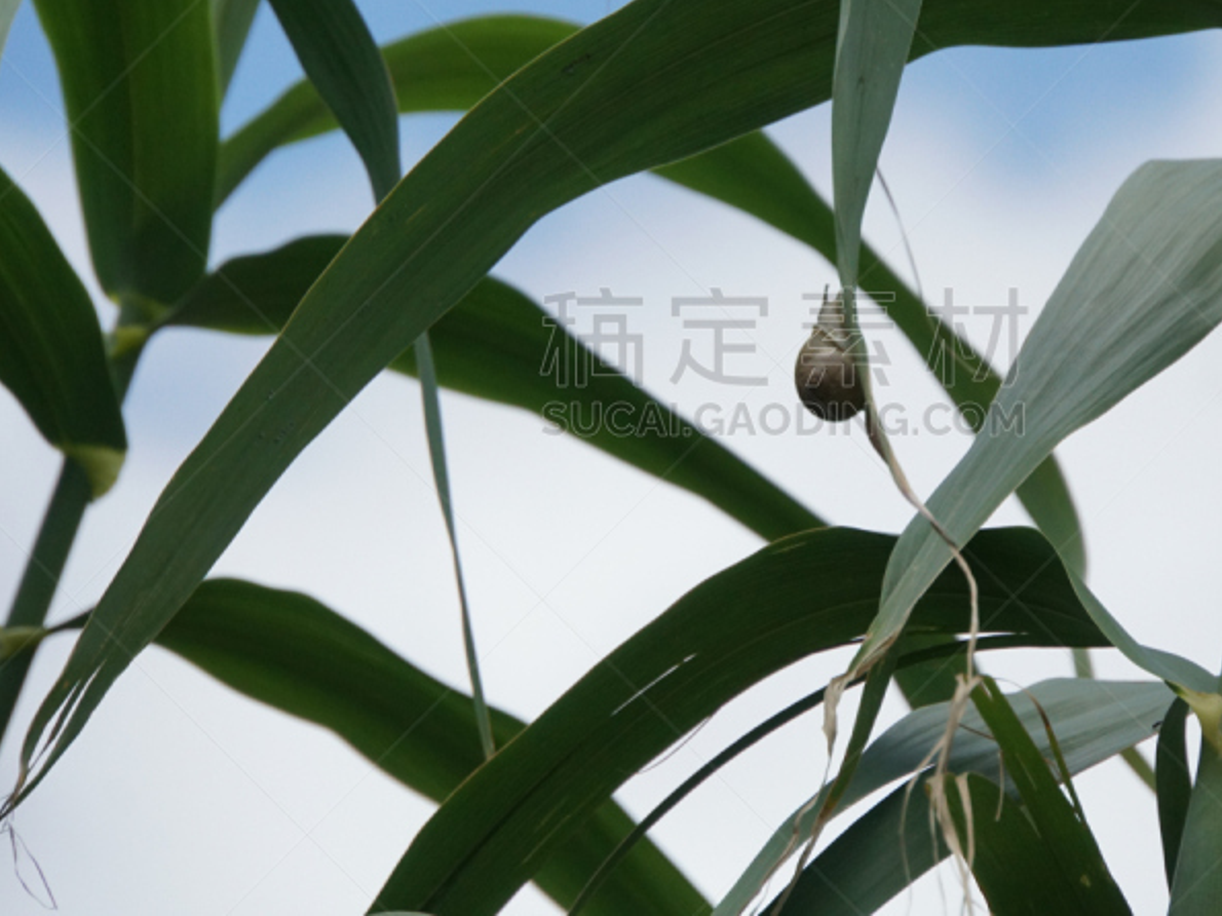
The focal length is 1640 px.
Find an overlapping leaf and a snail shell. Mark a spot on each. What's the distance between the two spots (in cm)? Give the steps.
Overlapping leaf: pixel (600, 136), depth ≈ 41.4 cm
Snail shell: pixel (828, 368), depth ≈ 40.1 cm
Offset across the image ≈ 8.2 cm
Depth offset = 41.4 - 40.1 = 1.3 cm
Total distance = √(offset across the image² + depth offset²) = √(8.2² + 1.3²) = 8.3 cm
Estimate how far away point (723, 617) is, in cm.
43.9
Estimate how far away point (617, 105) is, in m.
0.412
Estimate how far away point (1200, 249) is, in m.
0.432
